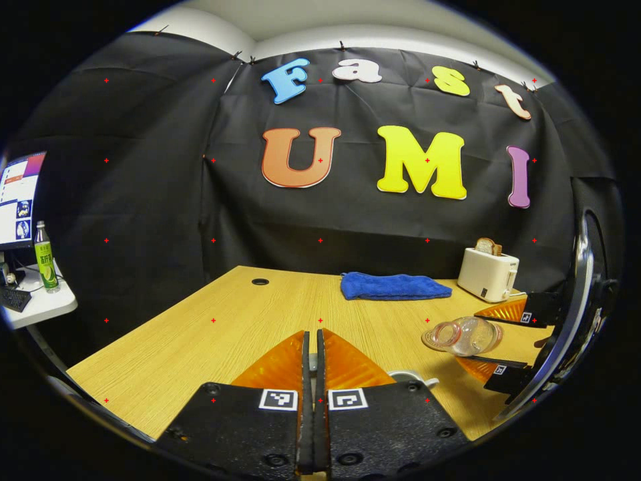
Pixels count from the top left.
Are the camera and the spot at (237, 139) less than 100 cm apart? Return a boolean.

True

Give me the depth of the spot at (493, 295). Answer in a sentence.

The camera is separated from the spot at (493, 295) by 45.4 cm.

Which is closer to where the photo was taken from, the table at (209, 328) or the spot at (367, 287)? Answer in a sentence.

Looking at the table at (209, 328) and the spot at (367, 287), the camera sits closer to the table at (209, 328).

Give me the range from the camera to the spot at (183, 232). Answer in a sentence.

In camera coordinates, the spot at (183, 232) has a depth of 70.3 cm.

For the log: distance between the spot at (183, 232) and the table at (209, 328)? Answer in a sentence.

As the crow flies, the spot at (183, 232) to the table at (209, 328) is 55.4 cm.

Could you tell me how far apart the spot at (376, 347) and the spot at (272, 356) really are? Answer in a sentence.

The vector from the spot at (376, 347) to the spot at (272, 356) has a length of 27.8 cm.

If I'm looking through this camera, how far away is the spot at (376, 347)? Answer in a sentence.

The camera is separated from the spot at (376, 347) by 31.5 cm.

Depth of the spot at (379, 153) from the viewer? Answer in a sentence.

The spot at (379, 153) lies at roughly 69.2 cm from the camera.

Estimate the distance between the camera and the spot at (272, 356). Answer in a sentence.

The spot at (272, 356) lies at roughly 10.4 cm from the camera.

